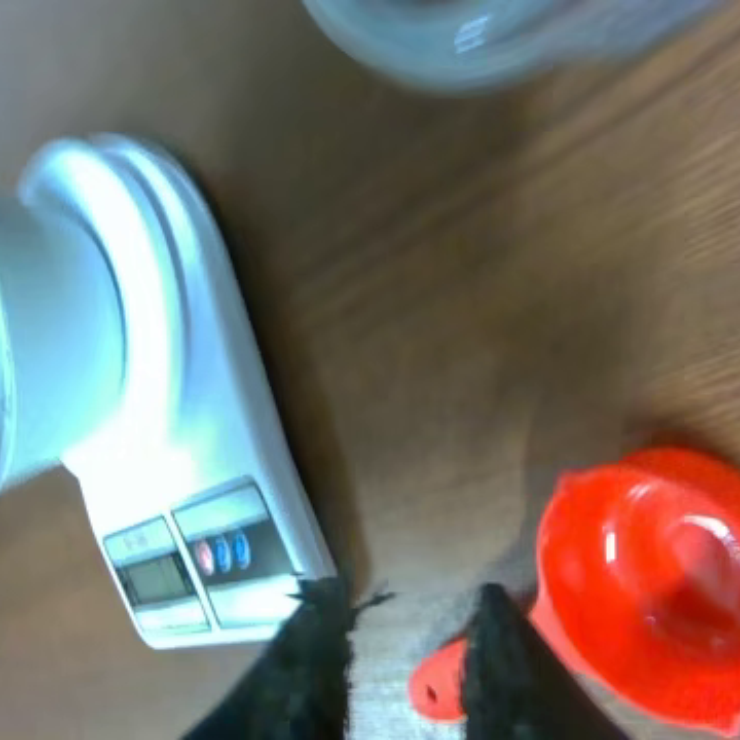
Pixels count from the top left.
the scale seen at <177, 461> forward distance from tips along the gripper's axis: 15.9 cm
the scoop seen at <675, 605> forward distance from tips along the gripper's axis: 5.5 cm
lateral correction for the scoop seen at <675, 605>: right
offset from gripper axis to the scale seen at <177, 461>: 9.8 cm to the left, 7.6 cm down
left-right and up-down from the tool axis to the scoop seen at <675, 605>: 6.5 cm to the right, 5.2 cm down
